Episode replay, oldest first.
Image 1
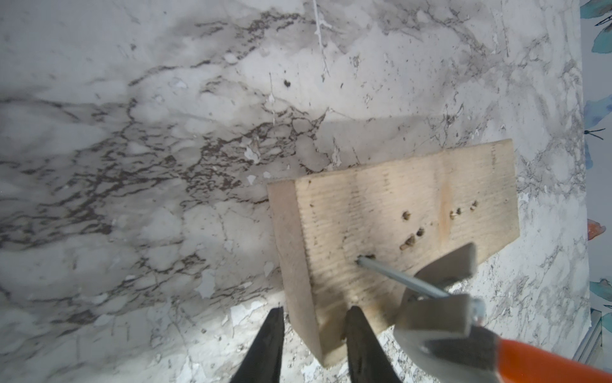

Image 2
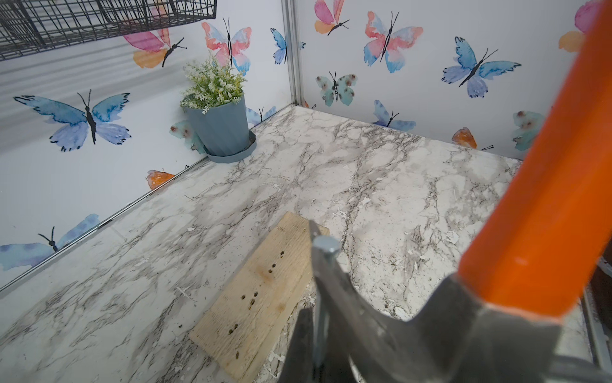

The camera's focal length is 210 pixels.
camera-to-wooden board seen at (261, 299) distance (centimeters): 26.3
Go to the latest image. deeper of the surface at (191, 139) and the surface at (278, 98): surface at (278, 98)
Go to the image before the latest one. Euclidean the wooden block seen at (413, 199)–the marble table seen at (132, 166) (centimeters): 13.3
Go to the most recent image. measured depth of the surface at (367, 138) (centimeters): 58.0
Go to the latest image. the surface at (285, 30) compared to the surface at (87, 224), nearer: surface at (87, 224)
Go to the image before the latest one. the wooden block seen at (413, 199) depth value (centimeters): 11.3
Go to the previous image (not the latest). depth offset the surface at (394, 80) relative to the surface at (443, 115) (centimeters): -2.9
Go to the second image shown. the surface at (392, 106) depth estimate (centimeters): 63.7
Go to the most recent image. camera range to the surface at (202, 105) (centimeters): 44.8
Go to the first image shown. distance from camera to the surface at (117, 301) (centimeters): 9.0
